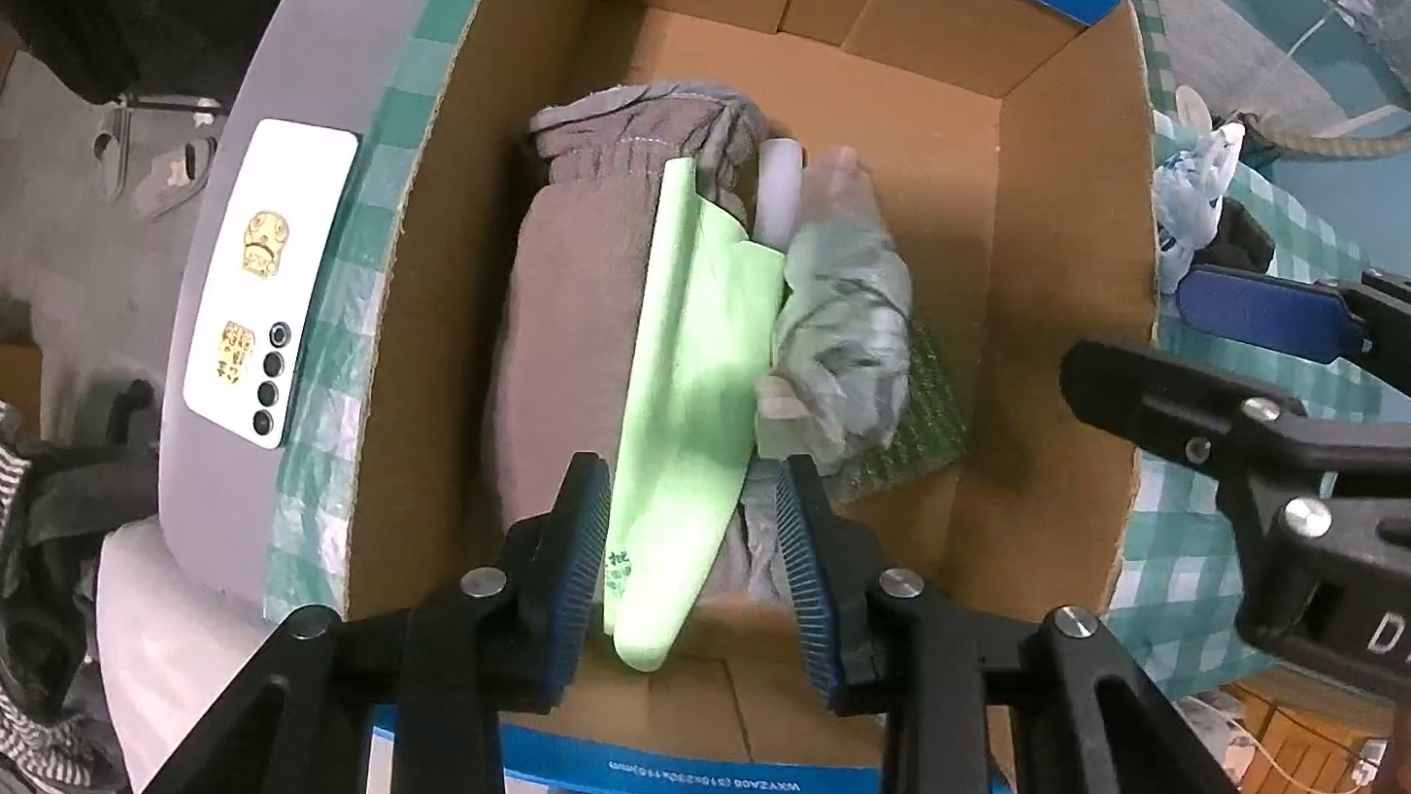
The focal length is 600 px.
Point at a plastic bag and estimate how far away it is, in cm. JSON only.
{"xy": [834, 390], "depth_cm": 19.2}
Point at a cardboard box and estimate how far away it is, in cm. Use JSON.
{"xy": [877, 21], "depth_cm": 23.7}
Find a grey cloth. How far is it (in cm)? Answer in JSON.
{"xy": [581, 262], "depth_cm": 18.9}
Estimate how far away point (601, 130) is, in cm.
19.1
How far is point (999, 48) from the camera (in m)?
0.225
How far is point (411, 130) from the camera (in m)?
0.254
